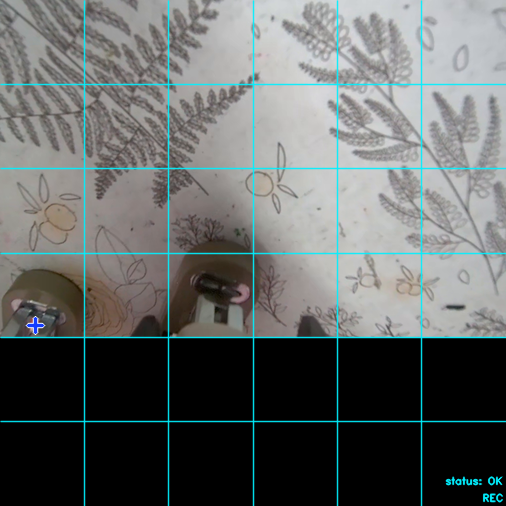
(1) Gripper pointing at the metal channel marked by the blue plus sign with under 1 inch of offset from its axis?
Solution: no
